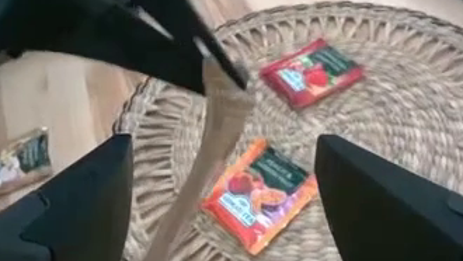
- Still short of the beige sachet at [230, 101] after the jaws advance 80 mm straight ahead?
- no
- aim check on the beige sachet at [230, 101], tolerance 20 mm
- yes
